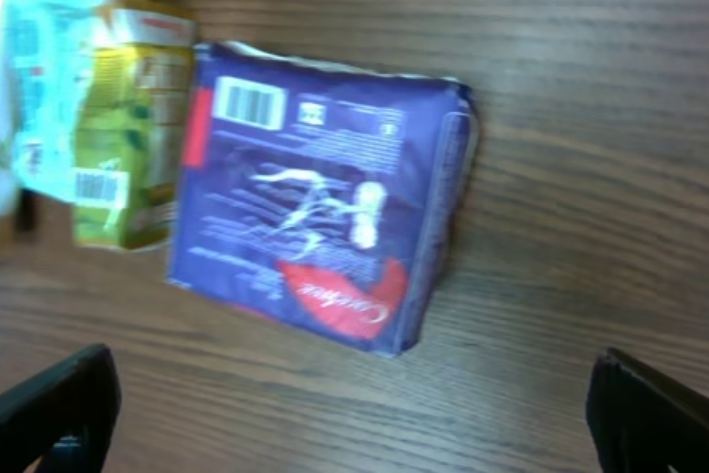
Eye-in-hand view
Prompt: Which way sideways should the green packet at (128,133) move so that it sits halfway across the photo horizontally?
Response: right

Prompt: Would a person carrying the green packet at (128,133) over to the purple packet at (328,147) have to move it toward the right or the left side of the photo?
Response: right

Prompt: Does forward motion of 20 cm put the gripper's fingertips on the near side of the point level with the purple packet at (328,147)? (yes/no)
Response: no

